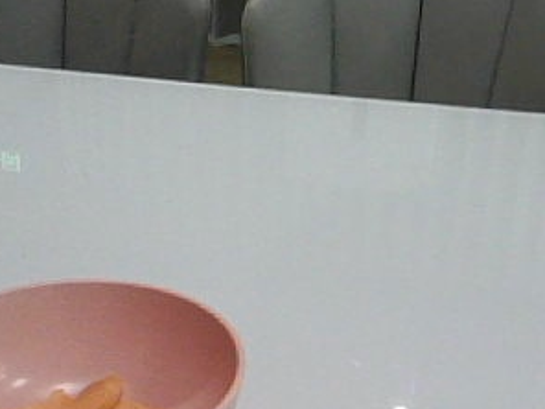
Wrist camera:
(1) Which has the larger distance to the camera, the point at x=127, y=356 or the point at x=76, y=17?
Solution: the point at x=76, y=17
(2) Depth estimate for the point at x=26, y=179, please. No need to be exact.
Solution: 69 cm
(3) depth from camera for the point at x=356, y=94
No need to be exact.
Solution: 134 cm
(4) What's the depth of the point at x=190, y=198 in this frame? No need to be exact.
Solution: 67 cm
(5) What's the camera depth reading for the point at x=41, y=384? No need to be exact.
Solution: 42 cm
